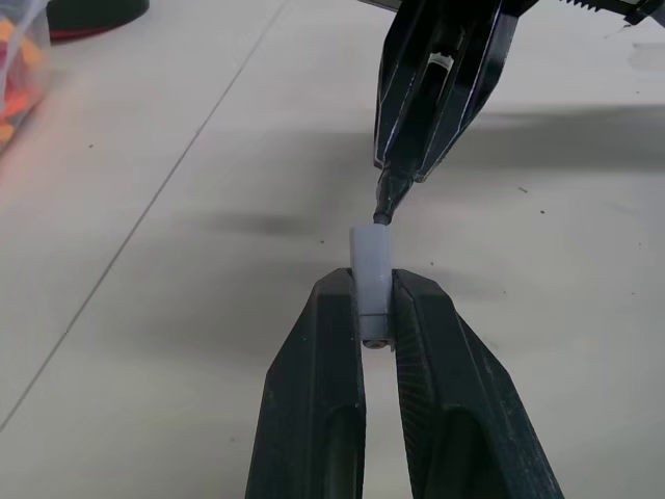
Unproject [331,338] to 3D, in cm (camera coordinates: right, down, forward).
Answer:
(0.0, 1.5, 6.9)

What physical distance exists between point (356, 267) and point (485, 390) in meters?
0.040

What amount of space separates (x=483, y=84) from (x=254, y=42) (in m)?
0.364

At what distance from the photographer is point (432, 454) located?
0.206 ft

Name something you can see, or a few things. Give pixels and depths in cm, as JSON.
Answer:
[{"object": "short pale grey tube-like cap", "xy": [371, 271], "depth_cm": 9.3}]

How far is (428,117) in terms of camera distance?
0.112 metres

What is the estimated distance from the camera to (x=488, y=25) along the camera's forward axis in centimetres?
11.3

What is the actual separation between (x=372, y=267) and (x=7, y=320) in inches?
7.53

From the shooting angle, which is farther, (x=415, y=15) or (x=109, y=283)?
(x=109, y=283)

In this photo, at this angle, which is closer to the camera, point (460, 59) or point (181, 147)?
point (460, 59)

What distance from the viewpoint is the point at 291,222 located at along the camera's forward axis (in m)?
0.225

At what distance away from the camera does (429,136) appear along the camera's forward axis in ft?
0.357

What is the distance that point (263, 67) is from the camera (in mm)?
367

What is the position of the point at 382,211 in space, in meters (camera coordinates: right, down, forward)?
(0.013, -0.010, 0.108)

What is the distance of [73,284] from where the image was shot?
8.11 inches

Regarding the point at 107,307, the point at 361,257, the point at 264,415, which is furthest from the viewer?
the point at 107,307

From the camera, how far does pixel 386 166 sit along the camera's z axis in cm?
11.0

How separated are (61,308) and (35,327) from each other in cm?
1.3
